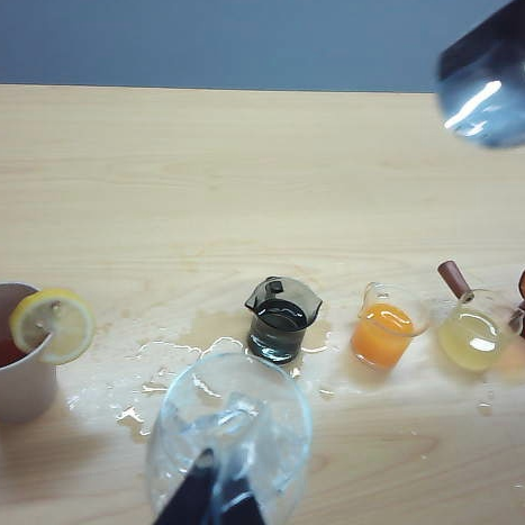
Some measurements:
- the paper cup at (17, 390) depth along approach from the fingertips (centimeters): 20.0
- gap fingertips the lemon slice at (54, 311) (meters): 0.285
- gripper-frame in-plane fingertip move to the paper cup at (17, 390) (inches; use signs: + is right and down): [-6.5, 6.5]
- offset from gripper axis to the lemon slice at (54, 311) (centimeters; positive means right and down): [-13.7, 11.6]
